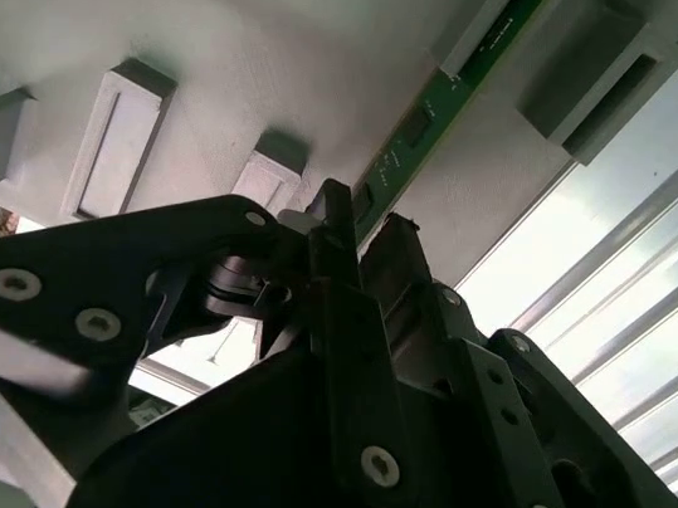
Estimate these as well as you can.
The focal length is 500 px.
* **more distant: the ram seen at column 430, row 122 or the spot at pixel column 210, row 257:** The ram seen at column 430, row 122
